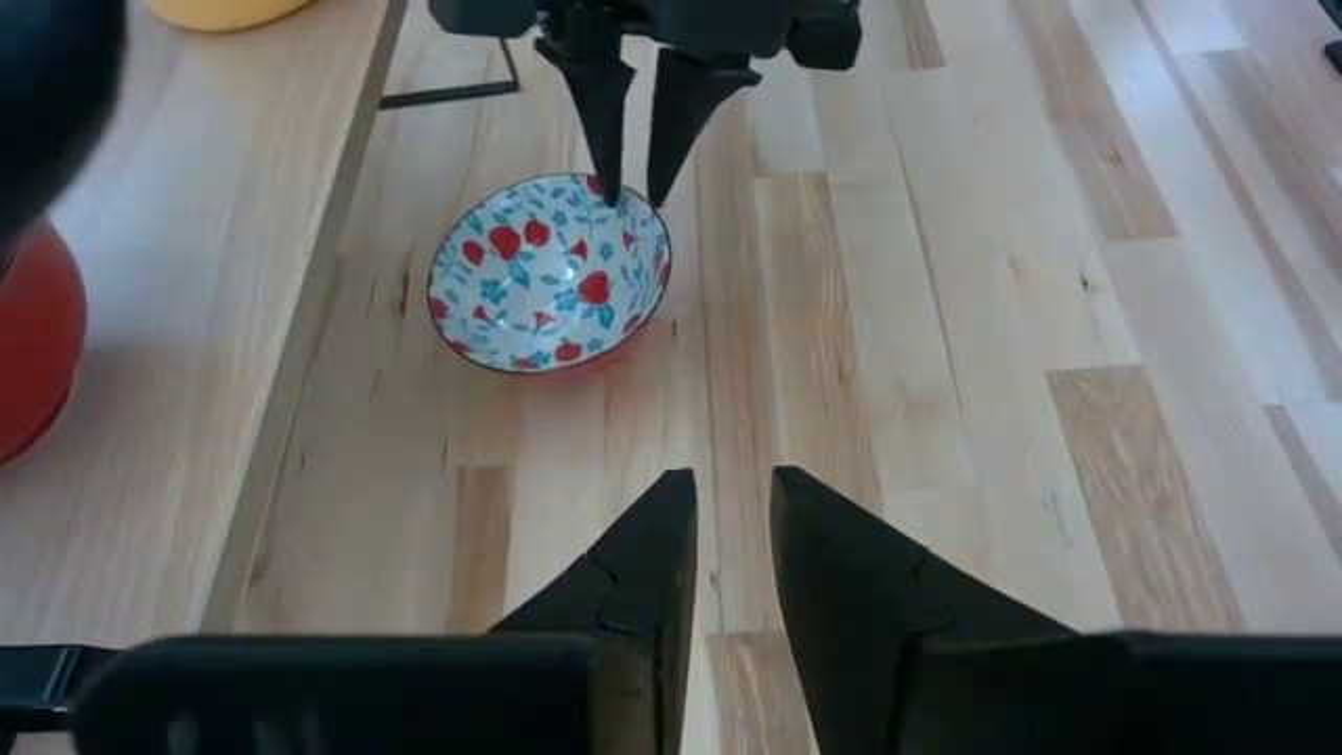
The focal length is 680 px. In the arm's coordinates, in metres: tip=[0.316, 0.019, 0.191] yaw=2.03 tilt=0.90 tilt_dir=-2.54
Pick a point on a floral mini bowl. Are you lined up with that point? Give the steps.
Floral mini bowl: pixel (552, 265)
Where the gripper would land if it went straight down: (789, 679)
Offset right in the image ≈ -0.111 m
Offset up in the image ≈ 0.211 m
Image right, in the arm's axes = (cos(yaw), sin(yaw)) = (cos(2.03), sin(2.03)) = (-0.443, 0.896)
Image up, in the arm's axes = (-sin(yaw), cos(yaw)) = (-0.896, -0.443)
Move = offset right · image right + offset up · image up = -0.111 · (-0.443, 0.896) + 0.211 · (-0.896, -0.443) = (-0.140, -0.193) m
New position = tip + move = (0.316, 0.019) + (-0.140, -0.193) = (0.176, -0.174) m
Distance to move = √((-0.140)² + (-0.193)²) = 0.238 m
Lined up (within 0.02 m)? 0.238 ≥ 0.02, so no
